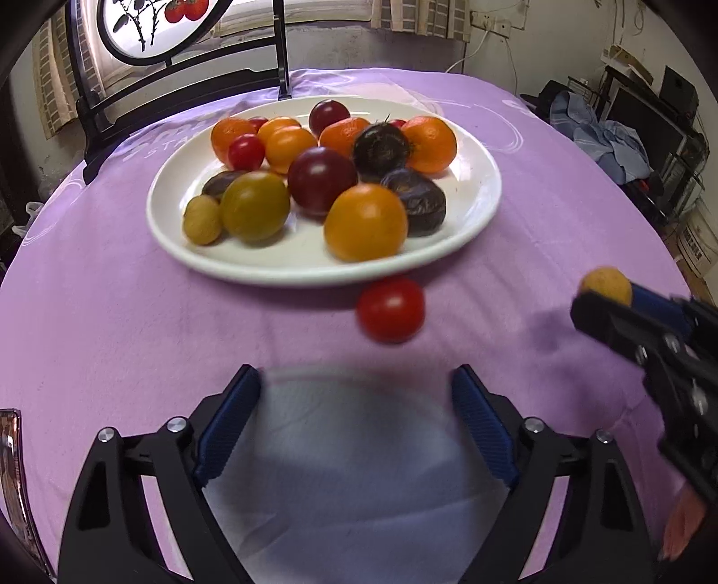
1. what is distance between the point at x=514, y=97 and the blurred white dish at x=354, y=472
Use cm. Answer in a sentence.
Between the point at x=514, y=97 and the blurred white dish at x=354, y=472, the distance is 64.4 centimeters.
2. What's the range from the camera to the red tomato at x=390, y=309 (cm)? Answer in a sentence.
The distance from the camera to the red tomato at x=390, y=309 is 11.2 centimeters.
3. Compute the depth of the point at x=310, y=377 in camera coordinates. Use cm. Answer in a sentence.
In this image, the depth of the point at x=310, y=377 is roughly 11.6 centimeters.
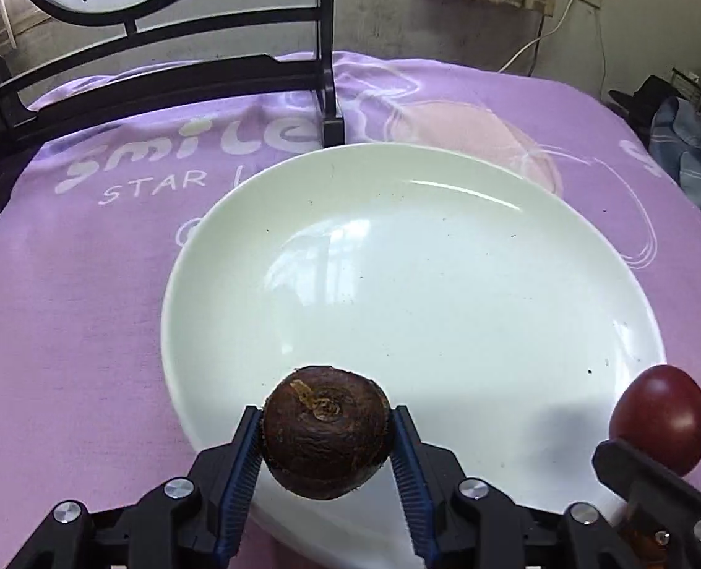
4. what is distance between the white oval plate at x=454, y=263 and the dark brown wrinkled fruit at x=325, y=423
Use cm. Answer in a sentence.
Between the white oval plate at x=454, y=263 and the dark brown wrinkled fruit at x=325, y=423, the distance is 14.4 centimeters.
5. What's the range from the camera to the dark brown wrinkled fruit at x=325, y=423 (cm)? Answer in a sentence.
The distance from the camera to the dark brown wrinkled fruit at x=325, y=423 is 10.1 centimeters.
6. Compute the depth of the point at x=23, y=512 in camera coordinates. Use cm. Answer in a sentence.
In this image, the depth of the point at x=23, y=512 is roughly 10.5 centimeters.
